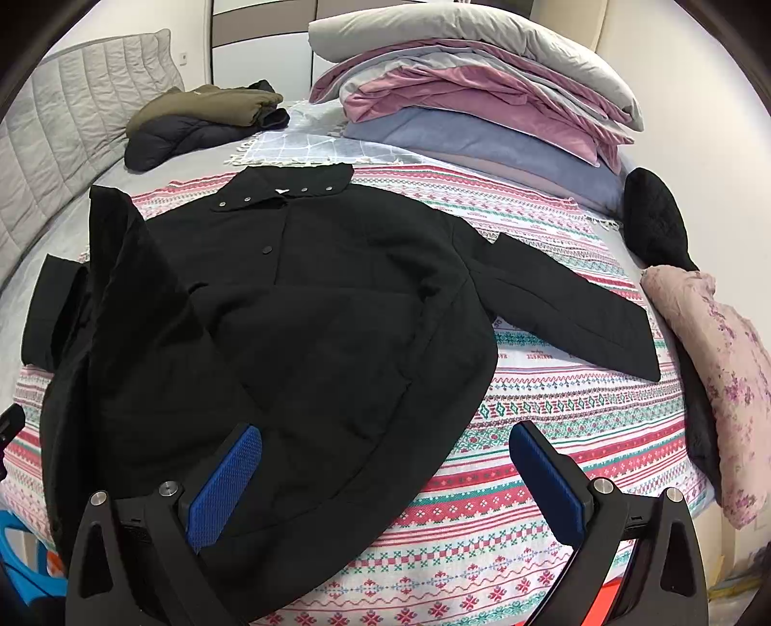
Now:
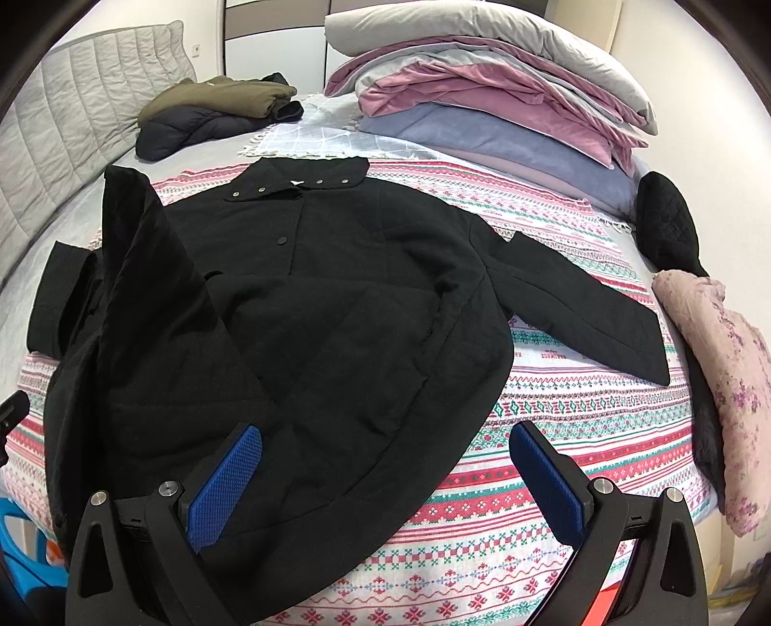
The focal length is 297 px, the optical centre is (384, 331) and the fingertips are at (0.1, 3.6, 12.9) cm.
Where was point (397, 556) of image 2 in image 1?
[386, 558]
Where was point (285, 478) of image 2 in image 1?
[274, 483]
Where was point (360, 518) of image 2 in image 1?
[346, 521]
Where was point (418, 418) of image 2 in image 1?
[403, 421]
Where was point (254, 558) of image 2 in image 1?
[249, 560]
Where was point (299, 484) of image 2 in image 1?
[287, 488]
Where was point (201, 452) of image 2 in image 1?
[194, 457]
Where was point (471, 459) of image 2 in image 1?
[458, 461]
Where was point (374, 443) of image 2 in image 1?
[360, 448]
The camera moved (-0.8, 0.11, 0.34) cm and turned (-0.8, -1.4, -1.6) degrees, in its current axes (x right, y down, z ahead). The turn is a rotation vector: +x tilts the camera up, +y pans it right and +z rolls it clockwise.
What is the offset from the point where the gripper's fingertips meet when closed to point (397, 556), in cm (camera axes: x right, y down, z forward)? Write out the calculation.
Match in image 1: (386, 558)
Lens distortion: too large to triangulate
Depth ≈ 16.6 cm
Right of the camera ≈ 0.9 cm
Down from the camera ≈ 16.0 cm
From the fingertips = (right, down, depth) − fingertips = (0.9, 16.0, 16.6) − (0.1, 3.6, 12.9) = (0.8, 12.4, 3.7) cm
Between the fingers? no
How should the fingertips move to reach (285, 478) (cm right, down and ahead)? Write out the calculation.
Match in image 1: (274, 483)
Lens distortion: too large to triangulate
Depth ≈ 17.4 cm
Right of the camera ≈ -6.6 cm
Down from the camera ≈ 9.9 cm
From the fingertips = (right, down, depth) − fingertips = (-6.6, 9.9, 17.4) − (0.1, 3.6, 12.9) = (-6.7, 6.3, 4.5) cm
Between the fingers? no
